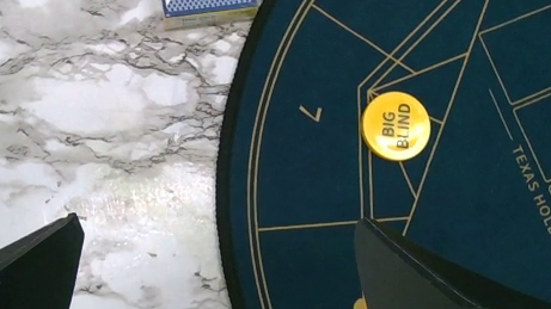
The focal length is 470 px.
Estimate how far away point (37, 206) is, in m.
0.32
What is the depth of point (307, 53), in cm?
34.0
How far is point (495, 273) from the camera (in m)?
0.33
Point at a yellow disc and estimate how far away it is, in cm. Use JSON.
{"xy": [395, 119], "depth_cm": 33.6}
